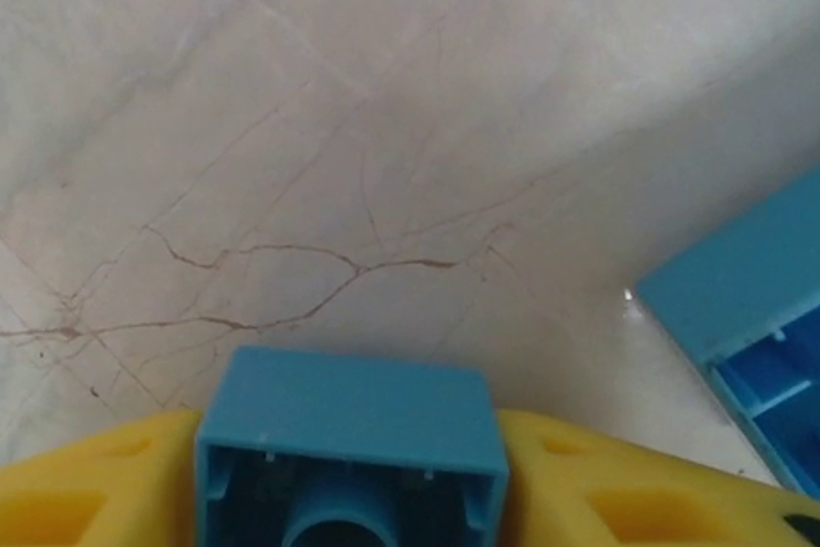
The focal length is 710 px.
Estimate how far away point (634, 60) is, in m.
0.082
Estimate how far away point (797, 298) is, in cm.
6.6
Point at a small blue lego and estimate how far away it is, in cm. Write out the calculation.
Location: (354, 473)
Endpoints: (197, 478), (506, 478)
Apparent size = 506 - 197 = 309 px
Physical size ≈ 3.2 cm
Depth = focal length × physical size / apparent size = 710 × 3.2 / 309 = 7.4 cm
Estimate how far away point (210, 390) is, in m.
0.097
